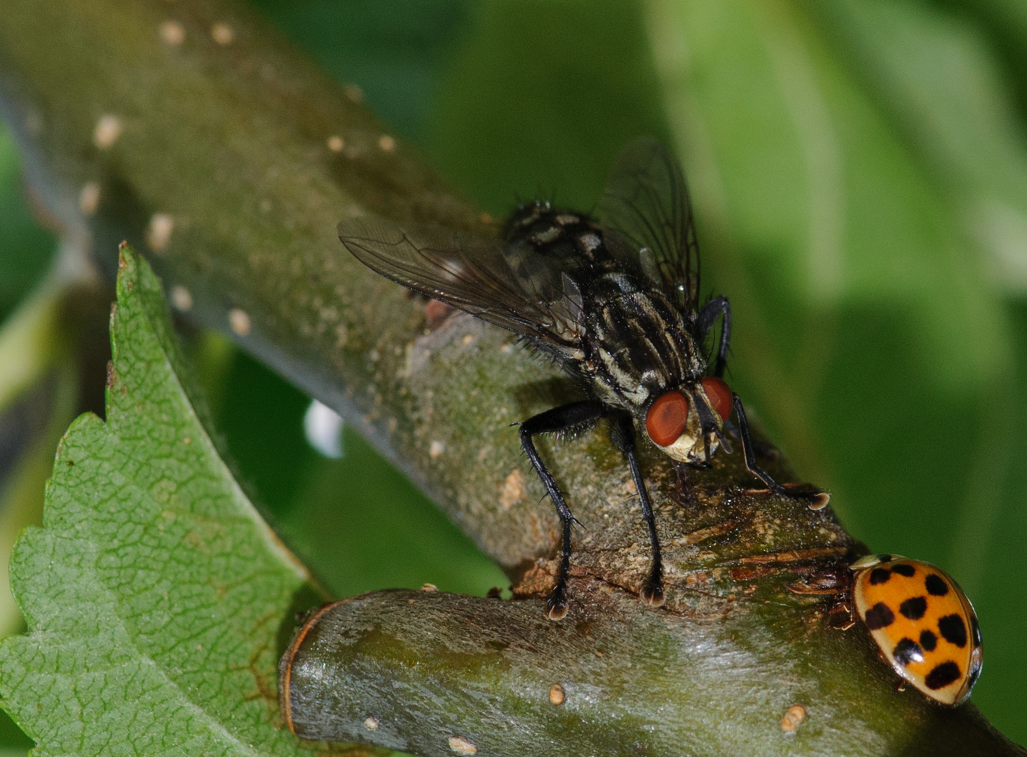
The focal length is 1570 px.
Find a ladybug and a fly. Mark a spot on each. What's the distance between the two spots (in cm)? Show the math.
Ladybug: at (919, 624), depth ~ 4.6 cm
Fly: at (594, 319), depth ~ 6.2 cm
Gap across the image ~ 1.3 cm
Depth gap = 6.2 - 4.6 = 1.6 cm
Total distance = sqrt(gap across the image**2 + depth gap**2) = sqrt(1.3**2 + 1.6**2) = 2.1 cm
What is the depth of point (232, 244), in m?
0.059
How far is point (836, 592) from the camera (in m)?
0.047
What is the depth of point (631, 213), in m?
0.072
